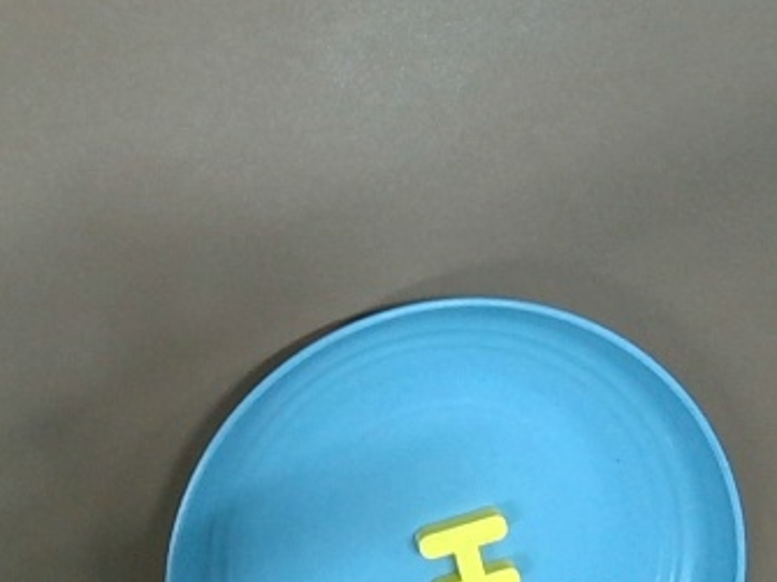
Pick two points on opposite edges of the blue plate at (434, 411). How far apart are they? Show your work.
True size ≈ 19.6 cm
Edges: (170, 564), (743, 564)
Apparent size = 743 − 170 = 573 px
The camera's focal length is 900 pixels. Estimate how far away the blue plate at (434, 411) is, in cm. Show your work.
Depth = focal length × true size / apparent size = 900 × 19.6 / 573 = 30.8 cm
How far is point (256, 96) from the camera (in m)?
0.30
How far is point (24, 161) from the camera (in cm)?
29.3
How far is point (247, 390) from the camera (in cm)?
30.9
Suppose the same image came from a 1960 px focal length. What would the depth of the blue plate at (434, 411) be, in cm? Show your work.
Depth = focal length × true size / apparent size = 1960 × 19.6 / 573 = 67.0 cm
